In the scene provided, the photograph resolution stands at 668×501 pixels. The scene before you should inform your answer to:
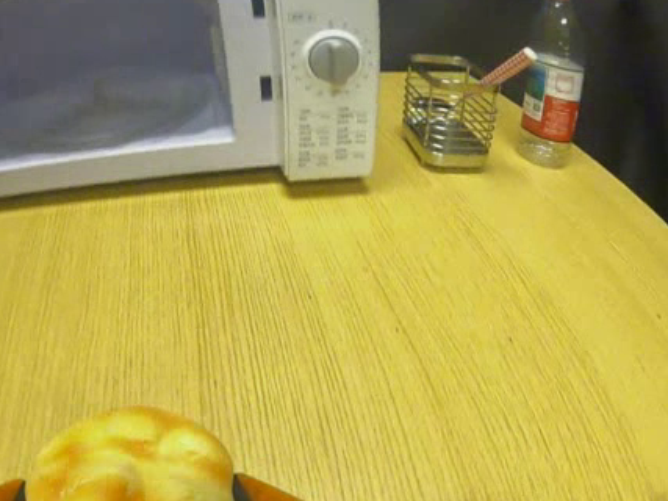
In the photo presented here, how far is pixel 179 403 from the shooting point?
25.9 centimetres

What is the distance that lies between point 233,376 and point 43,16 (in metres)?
0.321

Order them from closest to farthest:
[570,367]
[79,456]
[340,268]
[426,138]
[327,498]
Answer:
1. [79,456]
2. [327,498]
3. [570,367]
4. [340,268]
5. [426,138]

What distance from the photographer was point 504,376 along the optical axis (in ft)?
0.988

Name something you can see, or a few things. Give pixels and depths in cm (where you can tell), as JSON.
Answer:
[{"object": "wire basket", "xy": [451, 115]}, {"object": "bottle", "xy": [551, 79]}, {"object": "worktop", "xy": [338, 327], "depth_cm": 32.0}, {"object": "microwave", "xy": [135, 71], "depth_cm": 37.1}]

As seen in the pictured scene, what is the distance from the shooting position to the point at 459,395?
28.7 cm

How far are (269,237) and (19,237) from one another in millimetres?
206

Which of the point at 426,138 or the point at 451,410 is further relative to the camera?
the point at 426,138

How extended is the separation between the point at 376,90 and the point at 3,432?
0.373m

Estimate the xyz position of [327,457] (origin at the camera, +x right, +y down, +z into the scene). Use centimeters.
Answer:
(0.4, 12.0, 24.7)

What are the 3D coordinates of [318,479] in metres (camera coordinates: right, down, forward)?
(0.001, 0.129, 0.236)

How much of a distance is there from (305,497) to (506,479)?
0.112m

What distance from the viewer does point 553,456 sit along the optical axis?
0.258 m

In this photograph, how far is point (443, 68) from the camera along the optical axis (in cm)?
51.5

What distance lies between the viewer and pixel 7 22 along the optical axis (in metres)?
0.287

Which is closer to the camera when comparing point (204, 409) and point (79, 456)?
point (79, 456)

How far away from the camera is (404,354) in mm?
308

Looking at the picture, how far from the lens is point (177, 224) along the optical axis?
0.387 meters
